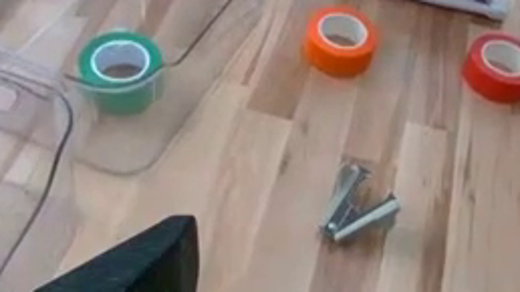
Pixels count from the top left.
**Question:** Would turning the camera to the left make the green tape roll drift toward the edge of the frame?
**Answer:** No

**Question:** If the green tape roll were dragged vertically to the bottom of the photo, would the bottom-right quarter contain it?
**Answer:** No

